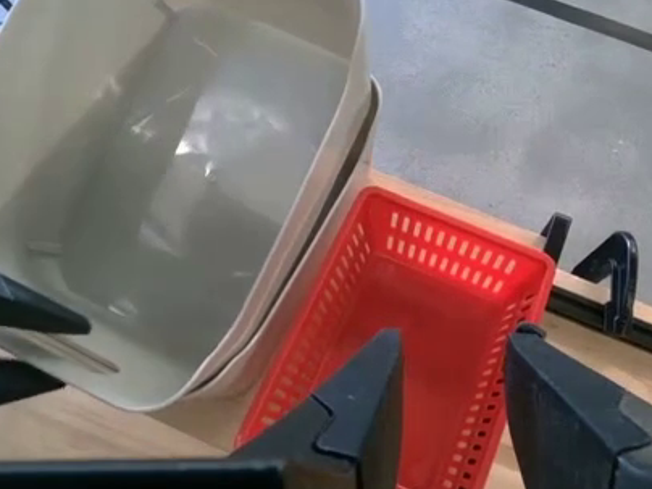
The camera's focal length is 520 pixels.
**Question:** How far off is the surface at (112, 179) from whoever took this picture? Use a full sentence.
**Answer:** By my estimate, the surface at (112, 179) is 31 centimeters from the camera.

**Question:** How far off is the surface at (234, 247) from whoever took this picture? Use a full sentence.
**Answer:** By my estimate, the surface at (234, 247) is 31 centimeters from the camera.

**Question:** How far off is the surface at (517, 62) from whoever took this picture? Use a full sentence.
**Answer:** By my estimate, the surface at (517, 62) is 159 centimeters from the camera.

